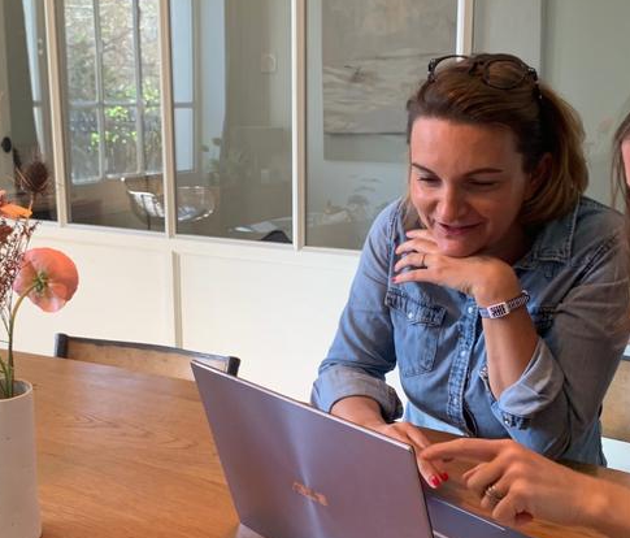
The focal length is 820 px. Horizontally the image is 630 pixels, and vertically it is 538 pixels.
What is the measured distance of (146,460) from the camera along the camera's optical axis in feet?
4.11

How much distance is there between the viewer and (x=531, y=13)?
94.5 inches

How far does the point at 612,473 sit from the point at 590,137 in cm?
147

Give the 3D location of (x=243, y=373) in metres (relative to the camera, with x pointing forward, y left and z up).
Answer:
(3.12, 0.27, -0.39)

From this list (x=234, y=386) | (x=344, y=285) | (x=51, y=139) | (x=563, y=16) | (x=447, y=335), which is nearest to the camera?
(x=234, y=386)

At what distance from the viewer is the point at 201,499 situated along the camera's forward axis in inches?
44.0

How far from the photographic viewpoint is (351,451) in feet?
2.51

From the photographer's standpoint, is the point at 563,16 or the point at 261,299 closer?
the point at 563,16

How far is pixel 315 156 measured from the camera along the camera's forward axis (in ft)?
9.45

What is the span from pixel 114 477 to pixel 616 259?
2.73 ft

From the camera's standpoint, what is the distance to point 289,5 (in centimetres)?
282

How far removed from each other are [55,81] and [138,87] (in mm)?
387

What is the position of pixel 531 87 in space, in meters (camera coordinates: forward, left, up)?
(1.35, -0.36, 0.30)

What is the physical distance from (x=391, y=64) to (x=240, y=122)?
63cm

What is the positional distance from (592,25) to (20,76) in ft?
7.59

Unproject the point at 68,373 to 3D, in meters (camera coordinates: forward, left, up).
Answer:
(1.66, 0.48, -0.20)

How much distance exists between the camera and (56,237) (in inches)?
136

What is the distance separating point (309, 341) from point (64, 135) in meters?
1.35

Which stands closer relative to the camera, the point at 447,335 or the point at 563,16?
the point at 447,335

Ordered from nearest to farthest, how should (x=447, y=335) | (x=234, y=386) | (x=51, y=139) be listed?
(x=234, y=386) → (x=447, y=335) → (x=51, y=139)

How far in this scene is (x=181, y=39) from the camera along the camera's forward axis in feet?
10.0

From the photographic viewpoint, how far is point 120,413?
1441 mm
